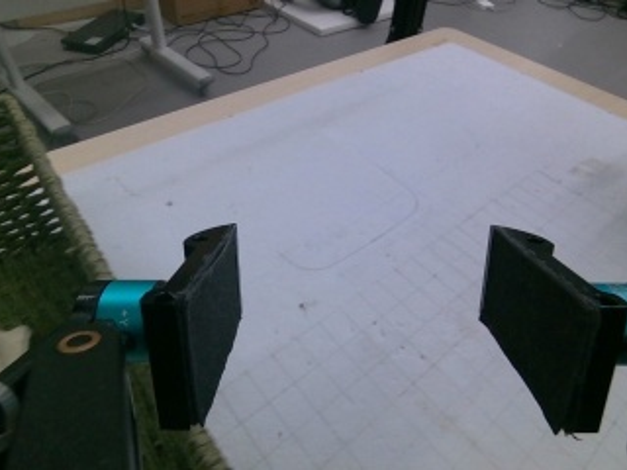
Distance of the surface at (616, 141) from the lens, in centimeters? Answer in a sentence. The z-distance from the camera to the surface at (616, 141) is 48.1 cm.
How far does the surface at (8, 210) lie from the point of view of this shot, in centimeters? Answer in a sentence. The surface at (8, 210) has a depth from the camera of 29.1 cm.
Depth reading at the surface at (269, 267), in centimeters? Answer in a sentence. The depth of the surface at (269, 267) is 32.7 cm.
